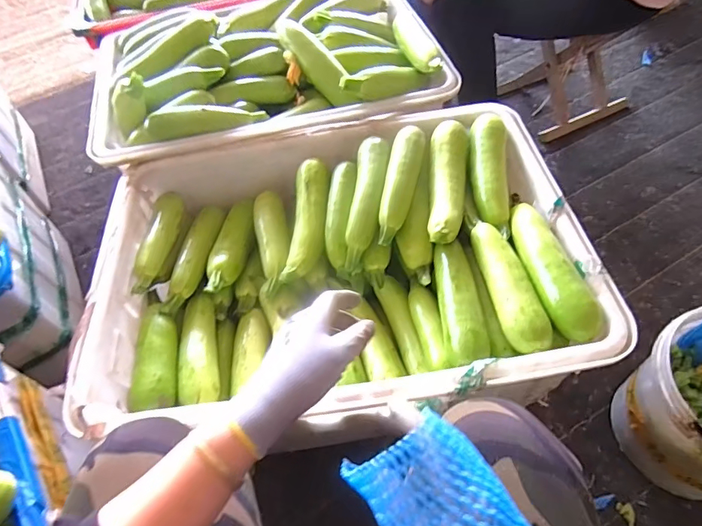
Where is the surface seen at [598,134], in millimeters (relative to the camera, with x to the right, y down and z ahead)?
(710, -367, 1295)

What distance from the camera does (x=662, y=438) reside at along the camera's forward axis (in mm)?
672

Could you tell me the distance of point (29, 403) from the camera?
25.85 inches

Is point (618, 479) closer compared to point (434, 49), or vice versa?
point (618, 479)

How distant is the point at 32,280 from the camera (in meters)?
0.812

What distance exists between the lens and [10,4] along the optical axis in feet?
6.531

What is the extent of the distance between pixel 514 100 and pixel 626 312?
3.324 ft

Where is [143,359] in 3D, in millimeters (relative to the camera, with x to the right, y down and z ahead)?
(-296, 138, 644)

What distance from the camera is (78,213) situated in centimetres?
121.2

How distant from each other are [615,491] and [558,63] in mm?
1059

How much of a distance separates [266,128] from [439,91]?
13.13 inches

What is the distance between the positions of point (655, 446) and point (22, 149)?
156.3 cm

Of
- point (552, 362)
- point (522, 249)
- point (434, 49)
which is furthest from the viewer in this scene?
point (434, 49)

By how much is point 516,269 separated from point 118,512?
1.694 ft

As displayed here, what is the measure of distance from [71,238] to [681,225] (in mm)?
1500

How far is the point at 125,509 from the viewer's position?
1.048 ft

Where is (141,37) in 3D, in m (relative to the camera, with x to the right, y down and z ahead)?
(-0.470, -0.505, 1.015)

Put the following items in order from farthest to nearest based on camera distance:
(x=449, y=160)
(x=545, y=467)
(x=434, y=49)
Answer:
(x=434, y=49), (x=449, y=160), (x=545, y=467)

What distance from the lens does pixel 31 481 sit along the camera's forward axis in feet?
1.649

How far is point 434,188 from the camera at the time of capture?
71.7 centimetres

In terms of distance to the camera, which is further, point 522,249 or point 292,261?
point 292,261

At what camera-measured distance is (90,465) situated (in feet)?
1.427

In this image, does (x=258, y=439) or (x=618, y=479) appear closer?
(x=258, y=439)
